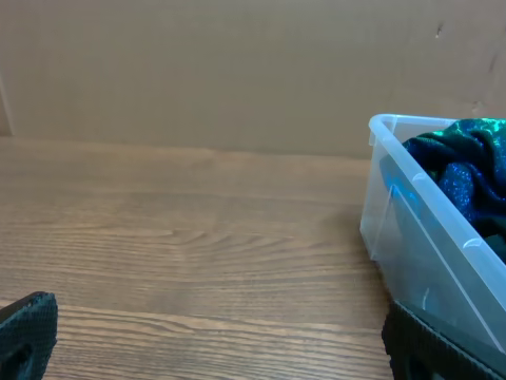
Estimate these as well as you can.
Q1. Compared with the jaws, is the container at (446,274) on the left or the right?
a) left b) right
A1. b

Q2. Would moving the gripper 6.4 in in its pointing direction leave it still before the container?
a) No b) Yes
A2. a

Q3. Is the sparkly blue garment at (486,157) further left than the gripper is?
a) Yes b) No
A3. b

